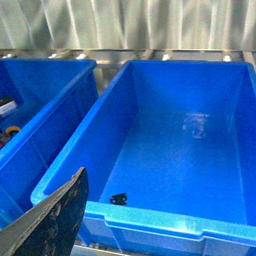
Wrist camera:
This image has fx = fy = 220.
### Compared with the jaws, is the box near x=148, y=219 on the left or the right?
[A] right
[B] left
B

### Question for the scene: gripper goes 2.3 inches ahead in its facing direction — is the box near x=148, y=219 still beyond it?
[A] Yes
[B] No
A

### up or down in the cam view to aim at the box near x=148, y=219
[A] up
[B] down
B

